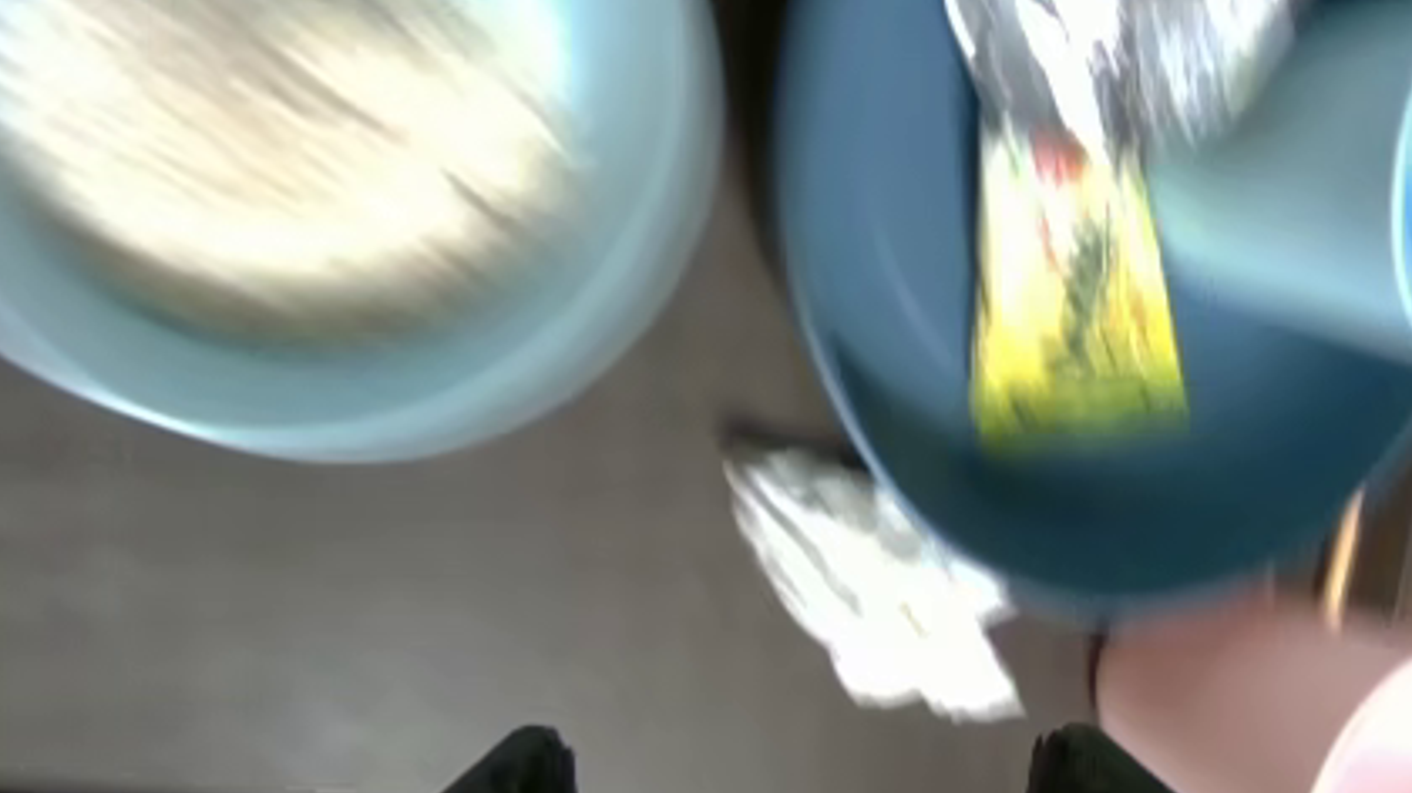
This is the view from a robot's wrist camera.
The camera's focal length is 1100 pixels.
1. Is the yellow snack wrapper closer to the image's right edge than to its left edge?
yes
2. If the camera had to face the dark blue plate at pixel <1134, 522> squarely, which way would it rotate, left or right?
right
